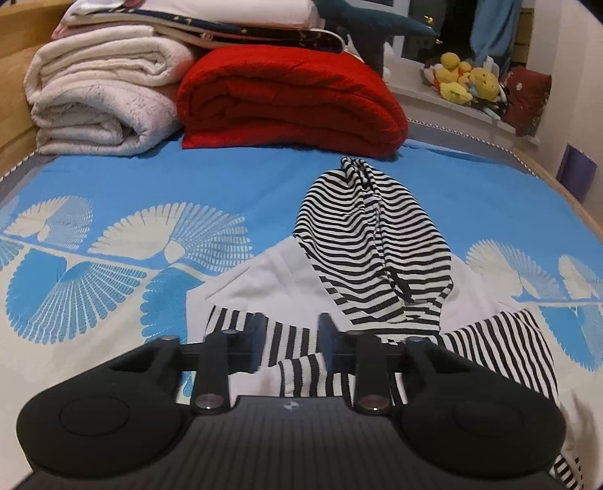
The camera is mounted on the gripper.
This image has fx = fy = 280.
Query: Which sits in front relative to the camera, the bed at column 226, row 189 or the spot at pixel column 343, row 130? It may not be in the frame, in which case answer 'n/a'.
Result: The bed at column 226, row 189.
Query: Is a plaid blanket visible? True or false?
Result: False.
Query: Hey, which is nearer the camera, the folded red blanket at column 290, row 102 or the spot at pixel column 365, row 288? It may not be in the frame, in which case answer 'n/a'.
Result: The spot at pixel column 365, row 288.
